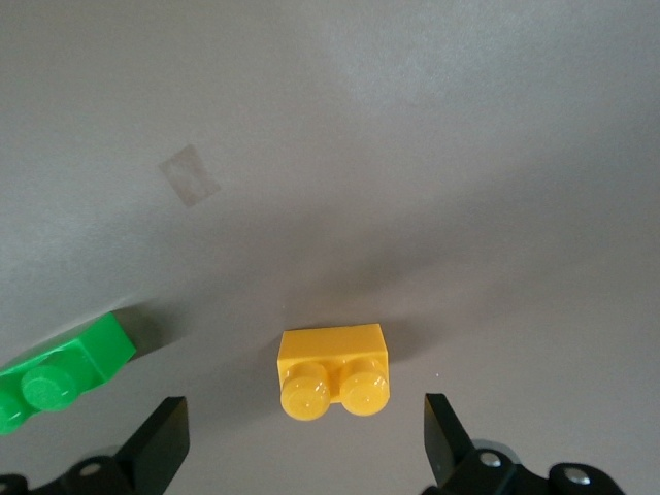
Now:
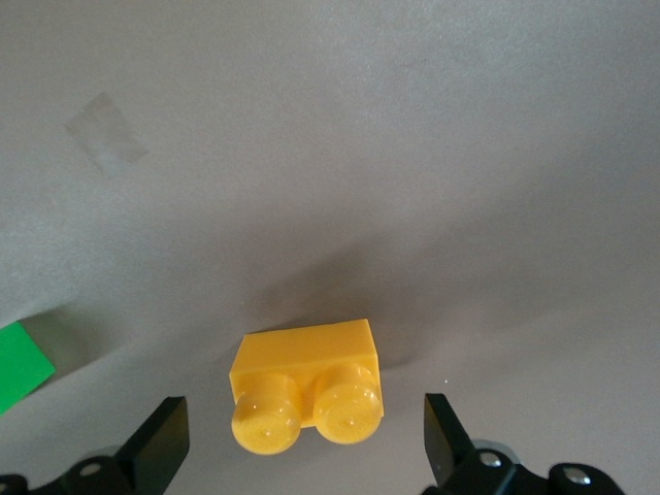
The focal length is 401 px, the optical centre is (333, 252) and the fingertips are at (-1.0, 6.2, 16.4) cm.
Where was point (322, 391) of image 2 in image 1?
[346, 377]
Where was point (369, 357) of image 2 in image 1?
[381, 353]
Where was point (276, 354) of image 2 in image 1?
[311, 347]
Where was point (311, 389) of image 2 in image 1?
[338, 375]
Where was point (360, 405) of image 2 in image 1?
[374, 388]
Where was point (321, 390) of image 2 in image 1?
[345, 376]
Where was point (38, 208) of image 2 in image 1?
[134, 227]
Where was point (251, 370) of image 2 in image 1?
[292, 359]
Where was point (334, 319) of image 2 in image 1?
[354, 321]
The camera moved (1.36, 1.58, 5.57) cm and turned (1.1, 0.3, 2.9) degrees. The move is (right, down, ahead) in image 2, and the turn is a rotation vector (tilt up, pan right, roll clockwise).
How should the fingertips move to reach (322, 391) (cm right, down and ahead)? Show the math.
Match in image 1: (346, 377)
Lens distortion: small
Corrected for the turn = (346, 377) rotated by (-1.1, -0.3, -2.9) degrees = (351, 385)
Disparity in x = 351 - 322 = 29 px
Pixels from centre = 351 - 333 = 18 px
Depth = (focal length * move right - pixels from centre * move ahead) / disparity = (401 * 1.36 - 18 * 5.57) / 29 = (545.36 - 100.26) / 29 = 445.1 / 29 = 15.3 cm
Right of the camera = (x - centre x) * depth / focal length = (322 - 333) * 15.3 / 401 = -0.4 cm
Down from the camera = (y - centre y) * depth / focal length = (391 - 252) * 15.3 / 401 = 5.3 cm
Offset = (right, down, depth) - fingertips = (-0.4, 5.3, 15.3) - (-1.0, 6.2, 16.4) = (0.6, -0.9, -1.1) cm
Between the fingers? yes
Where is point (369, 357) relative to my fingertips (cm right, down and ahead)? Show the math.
Match in image 1: (381, 353)
Lens distortion: small
Corrected for the turn = (381, 353) rotated by (-1.1, -0.3, -2.9) degrees = (384, 359)
Disparity in x = 384 - 369 = 15 px
Pixels from centre = 384 - 333 = 51 px
Depth = (focal length * move right - pixels from centre * move ahead) / disparity = (401 * 1.36 - 51 * 5.57) / 15 = (545.36 - 284.07) / 15 = 261.29 / 15 = 17.4 cm
Right of the camera = (x - centre x) * depth / focal length = (369 - 333) * 17.4 / 401 = 1.6 cm
Down from the camera = (y - centre y) * depth / focal length = (357 - 252) * 17.4 / 401 = 4.6 cm
Offset = (right, down, depth) - fingertips = (1.6, 4.6, 17.4) - (-1.0, 6.2, 16.4) = (2.6, -1.6, 1.0) cm
Between the fingers? maybe
